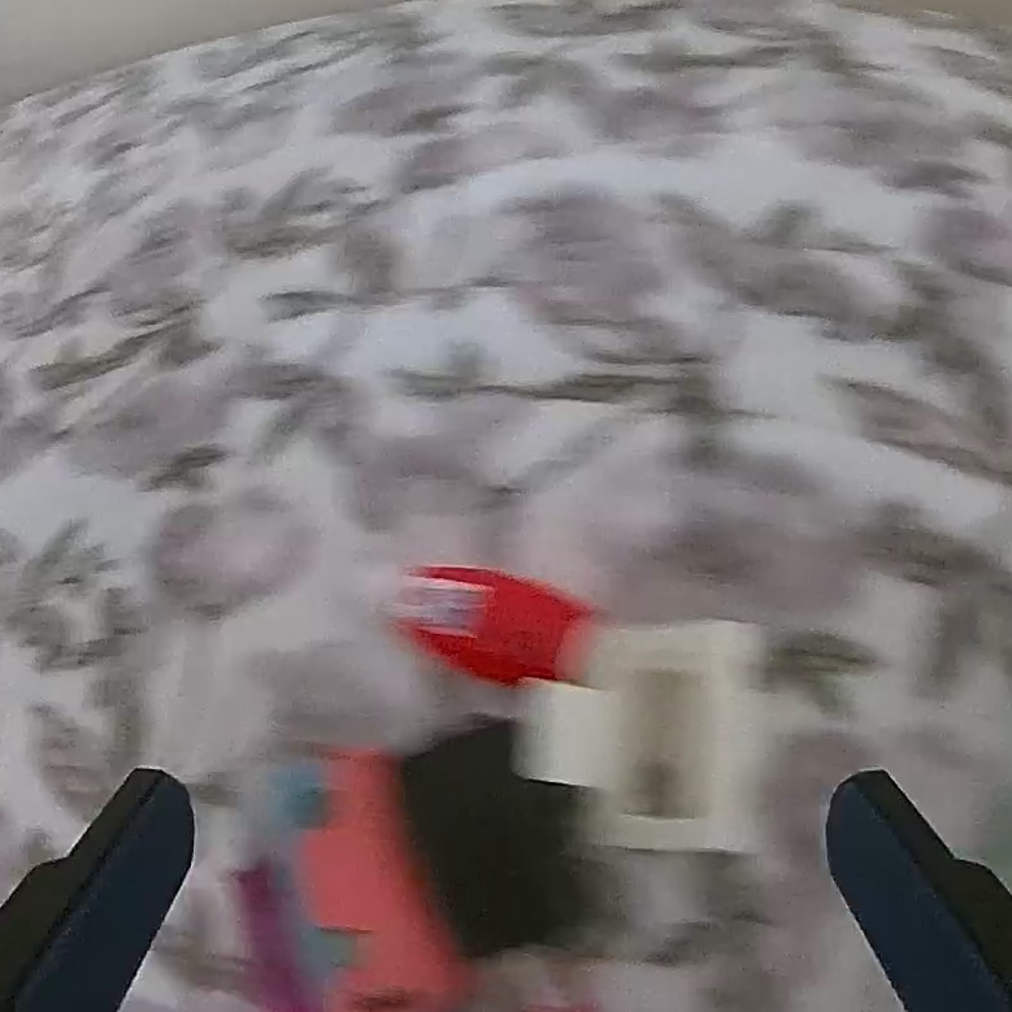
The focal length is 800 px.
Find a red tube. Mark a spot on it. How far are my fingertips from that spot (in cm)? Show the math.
Where the fingertips would meet: pixel (503, 763), depth ≈ 13.1 cm
Red tube: pixel (509, 625), depth ≈ 19.9 cm
Forward = object depth - fingertip depth = 19.9 - 13.1 = 6.8 cm
Right of the fingertips ≈ 0.2 cm
Down from the fingertips ≈ -1.7 cm
Straight-line distance = √(forward² + right² + down²) = √(6.8² + 0.2² + (-1.7)²) = 7.0 cm
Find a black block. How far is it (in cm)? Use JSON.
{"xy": [509, 846], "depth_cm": 16.3}
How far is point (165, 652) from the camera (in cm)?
24.7
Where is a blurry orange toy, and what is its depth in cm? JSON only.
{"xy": [373, 895], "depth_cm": 17.9}
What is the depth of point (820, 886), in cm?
17.0
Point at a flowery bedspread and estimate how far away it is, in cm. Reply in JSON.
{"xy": [377, 285], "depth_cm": 28.1}
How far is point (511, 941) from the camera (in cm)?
15.1
